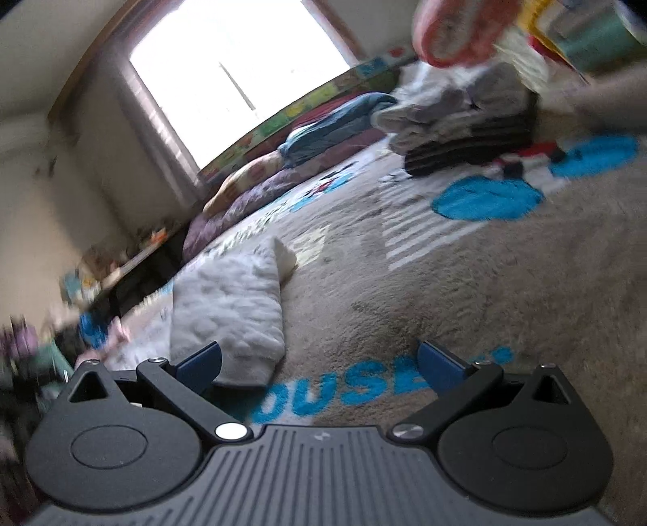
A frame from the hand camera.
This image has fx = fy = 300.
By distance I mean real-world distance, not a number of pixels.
d(pixel 226,22, pixel 298,383) - 2.13 m
depth reading for pixel 455,316 - 0.14 m
pixel 152,226 distance from lens - 1.99 m
closer to viewer pixel 298,383 vs pixel 485,45 - Pixel 298,383
